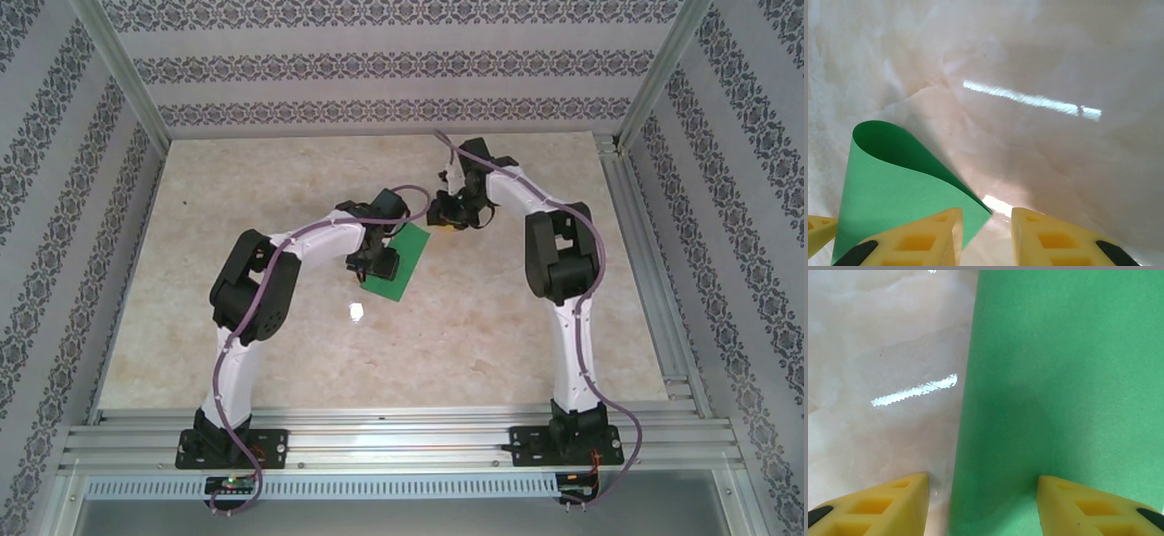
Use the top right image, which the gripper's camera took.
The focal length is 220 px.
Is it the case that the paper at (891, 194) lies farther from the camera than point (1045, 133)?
yes
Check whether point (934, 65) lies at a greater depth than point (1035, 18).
yes
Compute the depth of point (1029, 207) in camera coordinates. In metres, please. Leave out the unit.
0.101
